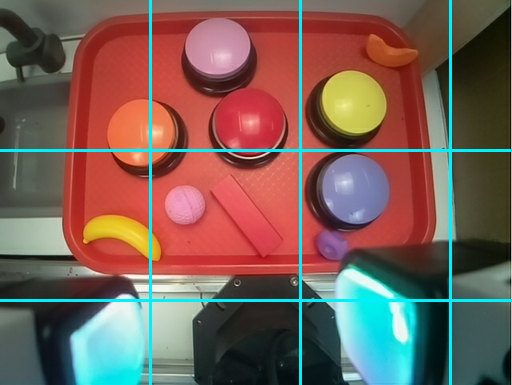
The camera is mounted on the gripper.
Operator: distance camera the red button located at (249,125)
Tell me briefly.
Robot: Around 10.4 inches.
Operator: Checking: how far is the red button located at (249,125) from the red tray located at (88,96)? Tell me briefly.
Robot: Estimated: 7.9 inches.
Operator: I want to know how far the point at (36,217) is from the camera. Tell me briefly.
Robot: Around 11.7 inches.
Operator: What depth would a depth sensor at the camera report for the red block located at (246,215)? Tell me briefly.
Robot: Roughly 11.1 inches from the viewpoint.
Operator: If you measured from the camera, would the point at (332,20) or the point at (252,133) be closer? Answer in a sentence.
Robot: The closer one is the point at (252,133).
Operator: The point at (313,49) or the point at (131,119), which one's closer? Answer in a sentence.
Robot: The point at (131,119) is closer to the camera.
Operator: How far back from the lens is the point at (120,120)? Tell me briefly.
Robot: 10.5 inches or so.
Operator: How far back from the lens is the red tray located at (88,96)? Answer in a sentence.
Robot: It's about 12.0 inches away.
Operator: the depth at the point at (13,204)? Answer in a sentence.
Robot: Its depth is about 11.7 inches.
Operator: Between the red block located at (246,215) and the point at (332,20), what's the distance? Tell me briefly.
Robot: 10.1 inches
